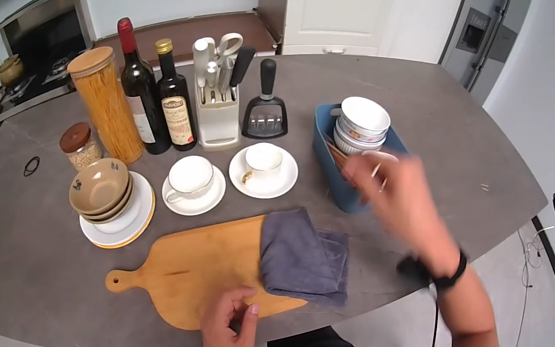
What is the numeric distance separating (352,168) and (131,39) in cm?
44.1

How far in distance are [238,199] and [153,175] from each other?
8.52 inches

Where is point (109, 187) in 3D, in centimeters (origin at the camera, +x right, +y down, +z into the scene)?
(-31.9, 2.4, 42.3)

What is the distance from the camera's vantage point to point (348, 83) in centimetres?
85.1

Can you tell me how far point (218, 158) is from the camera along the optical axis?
0.58 metres

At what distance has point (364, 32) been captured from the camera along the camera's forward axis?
51.11 inches

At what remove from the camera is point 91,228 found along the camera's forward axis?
1.412ft

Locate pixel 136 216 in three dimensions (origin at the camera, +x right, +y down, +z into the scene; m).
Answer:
(-0.278, 0.083, 0.457)

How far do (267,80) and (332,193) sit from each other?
27.5 centimetres

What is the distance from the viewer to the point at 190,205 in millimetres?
493

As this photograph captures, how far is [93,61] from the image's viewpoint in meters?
0.37

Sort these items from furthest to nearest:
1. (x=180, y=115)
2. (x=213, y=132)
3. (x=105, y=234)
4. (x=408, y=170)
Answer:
(x=213, y=132) > (x=180, y=115) > (x=105, y=234) > (x=408, y=170)

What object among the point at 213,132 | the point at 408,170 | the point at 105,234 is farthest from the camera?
the point at 213,132

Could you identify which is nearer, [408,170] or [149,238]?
[408,170]

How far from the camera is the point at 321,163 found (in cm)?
59.3

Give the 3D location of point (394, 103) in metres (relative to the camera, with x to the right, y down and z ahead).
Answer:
(0.389, -0.234, 0.791)

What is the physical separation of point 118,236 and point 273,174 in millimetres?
340

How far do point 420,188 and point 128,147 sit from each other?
59.0 centimetres

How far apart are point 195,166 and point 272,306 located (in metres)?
0.29

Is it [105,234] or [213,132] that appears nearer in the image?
[105,234]

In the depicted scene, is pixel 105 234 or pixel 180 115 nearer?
pixel 105 234

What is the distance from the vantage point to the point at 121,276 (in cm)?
38.5

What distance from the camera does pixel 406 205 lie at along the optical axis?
0.884ft
